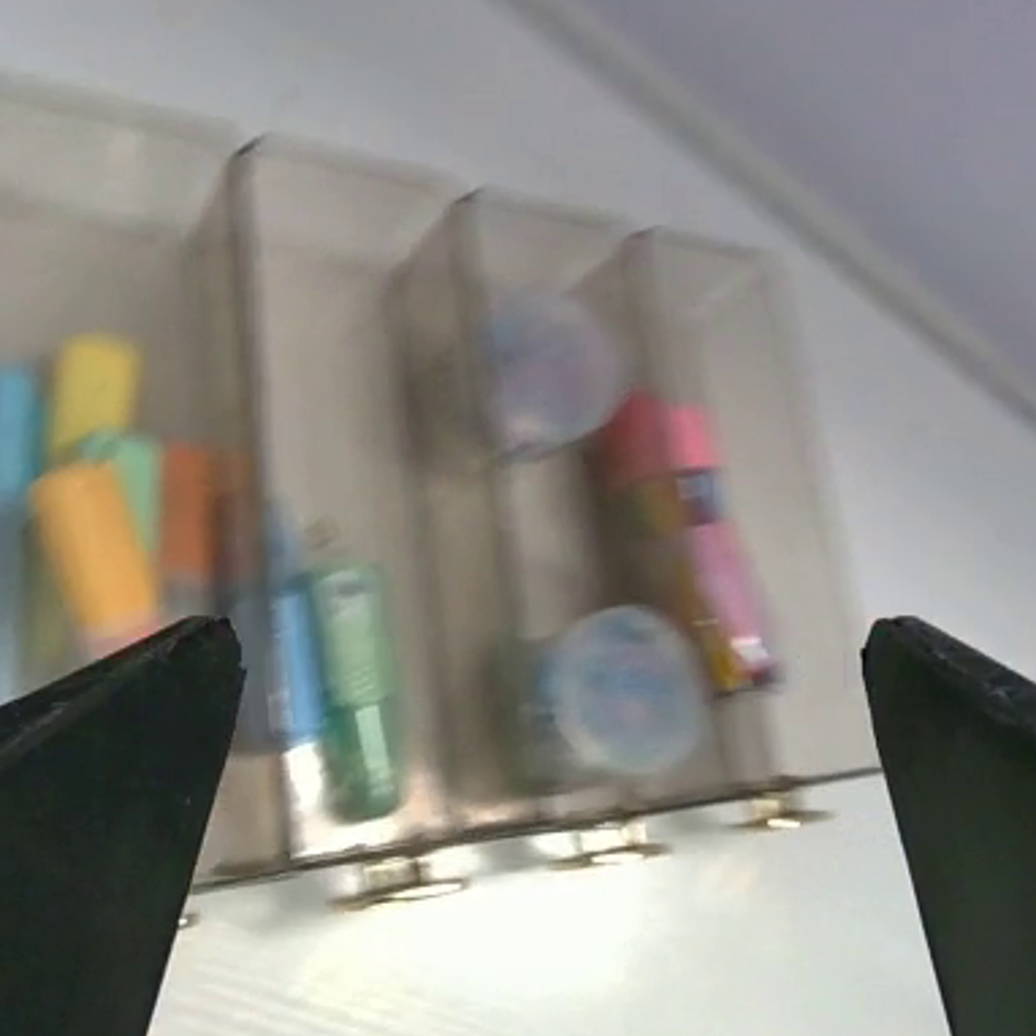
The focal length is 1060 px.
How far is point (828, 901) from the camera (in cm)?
45.2
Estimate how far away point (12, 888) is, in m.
0.094
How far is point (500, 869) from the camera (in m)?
0.374
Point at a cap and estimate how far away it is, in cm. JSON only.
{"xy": [90, 549], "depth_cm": 28.1}
